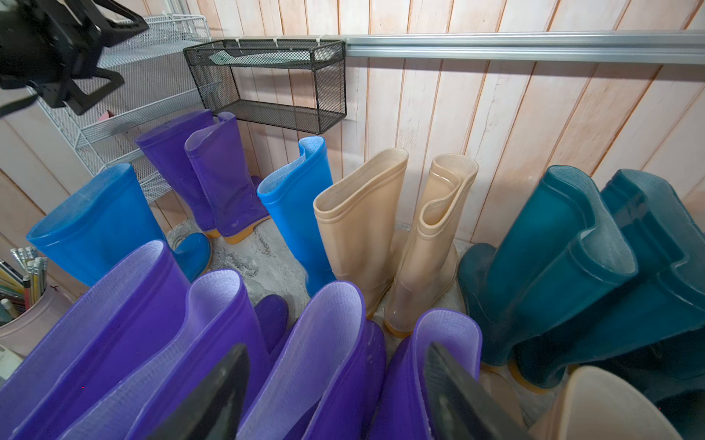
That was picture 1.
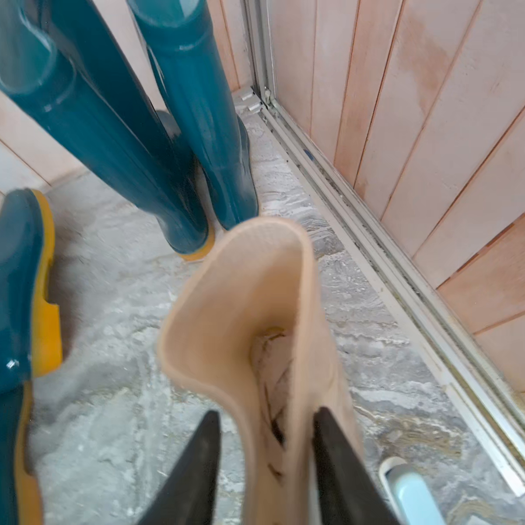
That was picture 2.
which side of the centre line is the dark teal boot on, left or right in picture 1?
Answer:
right
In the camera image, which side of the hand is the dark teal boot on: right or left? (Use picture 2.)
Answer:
left
